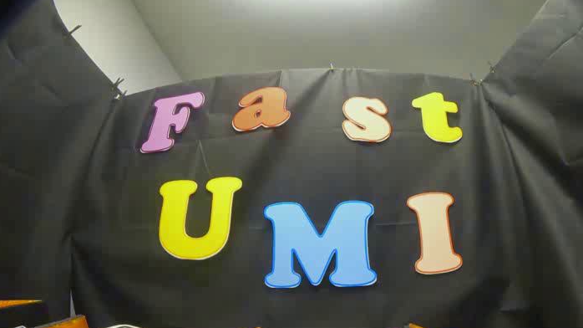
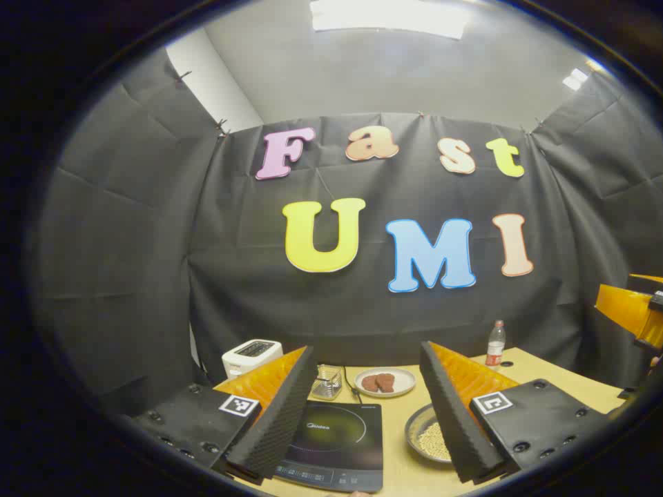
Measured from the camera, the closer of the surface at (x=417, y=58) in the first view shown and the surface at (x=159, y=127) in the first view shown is the surface at (x=159, y=127) in the first view shown.
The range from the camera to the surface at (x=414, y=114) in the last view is one hundred six centimetres.
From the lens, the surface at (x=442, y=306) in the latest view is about seventy-eight centimetres away.
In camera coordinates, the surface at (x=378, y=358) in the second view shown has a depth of seventy-nine centimetres.
